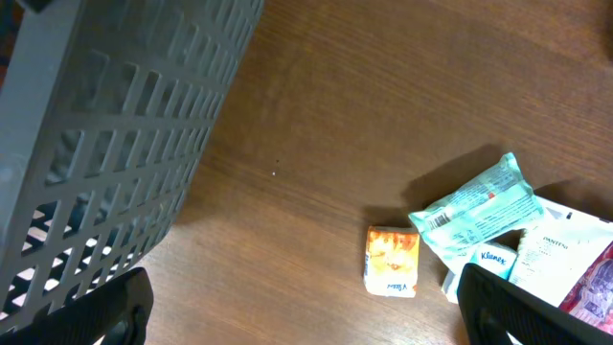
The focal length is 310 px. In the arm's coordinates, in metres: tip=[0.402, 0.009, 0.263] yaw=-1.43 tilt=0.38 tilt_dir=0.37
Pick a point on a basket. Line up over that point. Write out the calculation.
Basket: pixel (116, 135)
Where the gripper would land: (328, 181)
Offset right in the image ≈ -0.117 m
Offset up in the image ≈ 0.047 m
Image right, in the arm's axes = (cos(yaw), sin(yaw)) = (cos(-1.43), sin(-1.43)) = (0.140, -0.990)
Image up, in the arm's axes = (-sin(yaw), cos(yaw)) = (0.990, 0.140)
Move = offset right · image right + offset up · image up = -0.117 · (0.140, -0.990) + 0.047 · (0.990, 0.140) = (0.030, 0.122) m
Goal = tip + move = (0.402, 0.009) + (0.030, 0.122) = (0.432, 0.131) m
Distance to move = √(0.030² + 0.122²) = 0.126 m
Already lined up (within 0.02 m)? 0.126 ≥ 0.02, so no
